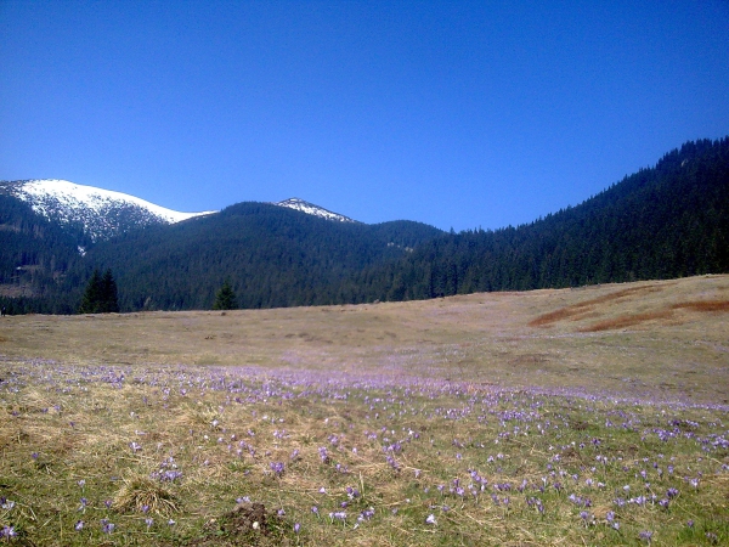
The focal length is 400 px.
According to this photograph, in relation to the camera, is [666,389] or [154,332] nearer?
[666,389]

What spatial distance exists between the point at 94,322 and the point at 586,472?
52494 millimetres

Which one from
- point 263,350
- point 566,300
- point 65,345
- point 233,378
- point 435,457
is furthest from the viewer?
point 566,300

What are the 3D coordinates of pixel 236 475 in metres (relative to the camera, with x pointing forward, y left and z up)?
(5.66, 1.81, -2.86)

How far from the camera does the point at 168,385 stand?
34.1ft

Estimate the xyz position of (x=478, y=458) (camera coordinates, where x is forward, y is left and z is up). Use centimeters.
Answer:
(710, -201, -328)

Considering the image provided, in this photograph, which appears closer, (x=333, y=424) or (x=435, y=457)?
(x=435, y=457)

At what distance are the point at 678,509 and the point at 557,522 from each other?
1.71 metres

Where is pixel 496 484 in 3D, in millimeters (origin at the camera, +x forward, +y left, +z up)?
(5957, -1957, -3129)

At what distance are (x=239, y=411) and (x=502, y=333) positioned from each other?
1630 inches

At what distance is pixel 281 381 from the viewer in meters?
14.3

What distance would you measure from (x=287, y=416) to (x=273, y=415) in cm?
28

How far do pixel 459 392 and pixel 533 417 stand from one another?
3.94 m

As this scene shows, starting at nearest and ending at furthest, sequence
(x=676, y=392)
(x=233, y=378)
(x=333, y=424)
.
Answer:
1. (x=333, y=424)
2. (x=233, y=378)
3. (x=676, y=392)

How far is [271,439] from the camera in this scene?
713 centimetres

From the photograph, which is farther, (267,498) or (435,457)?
(435,457)

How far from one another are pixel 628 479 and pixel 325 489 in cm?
470

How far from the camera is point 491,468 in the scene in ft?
21.9

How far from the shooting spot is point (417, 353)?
32250 mm

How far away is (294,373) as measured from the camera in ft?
62.3

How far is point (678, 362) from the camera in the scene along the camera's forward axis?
23.6m

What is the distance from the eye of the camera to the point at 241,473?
576cm

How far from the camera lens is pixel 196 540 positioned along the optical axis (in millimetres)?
4023
